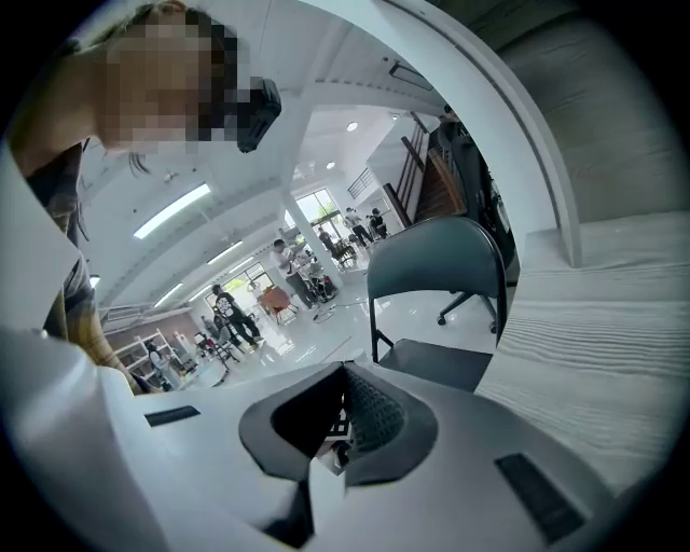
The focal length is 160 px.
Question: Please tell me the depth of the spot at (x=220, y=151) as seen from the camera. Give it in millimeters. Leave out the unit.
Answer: 1517

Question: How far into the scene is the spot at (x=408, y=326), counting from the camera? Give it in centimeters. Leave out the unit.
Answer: 131.2

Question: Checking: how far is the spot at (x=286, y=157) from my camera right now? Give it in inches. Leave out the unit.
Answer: 96.1

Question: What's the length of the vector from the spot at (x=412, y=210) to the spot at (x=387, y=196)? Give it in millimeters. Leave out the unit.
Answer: 751

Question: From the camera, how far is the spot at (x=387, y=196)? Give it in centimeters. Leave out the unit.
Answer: 359.4

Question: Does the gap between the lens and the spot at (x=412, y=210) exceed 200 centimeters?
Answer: yep

